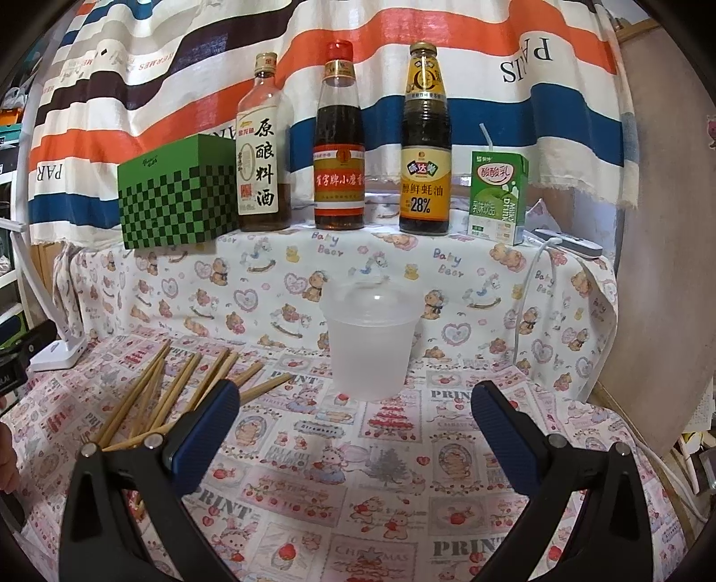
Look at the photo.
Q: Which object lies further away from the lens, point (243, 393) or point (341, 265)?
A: Point (341, 265), by depth.
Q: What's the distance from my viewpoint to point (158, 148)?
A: 9.1 inches.
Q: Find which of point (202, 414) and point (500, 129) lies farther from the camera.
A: Point (500, 129) is more distant.
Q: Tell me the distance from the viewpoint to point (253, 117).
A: 10.3 inches or so.
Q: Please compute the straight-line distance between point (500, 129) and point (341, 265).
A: approx 10.7 inches
